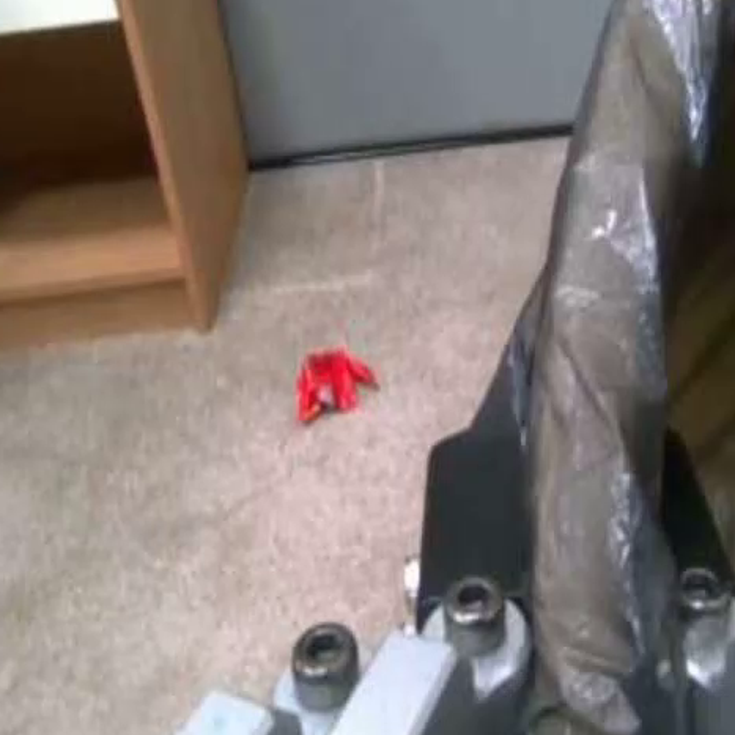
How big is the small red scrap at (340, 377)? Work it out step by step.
Real size ≈ 8.0 cm
Edge pixels: (297, 391), (369, 369)
Apparent size = √((369 − 297)² + (391 − 369)²) = 75 px
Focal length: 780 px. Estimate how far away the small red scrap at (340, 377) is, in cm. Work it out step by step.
Depth = focal length × real size / apparent size = 780 × 8.0 / 75 = 83.2 cm
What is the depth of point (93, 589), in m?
0.692
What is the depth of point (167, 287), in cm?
92.5
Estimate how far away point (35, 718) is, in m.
0.612
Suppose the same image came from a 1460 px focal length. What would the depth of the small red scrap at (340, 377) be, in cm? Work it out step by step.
Depth = focal length × real size / apparent size = 1460 × 8.0 / 75 = 155.7 cm
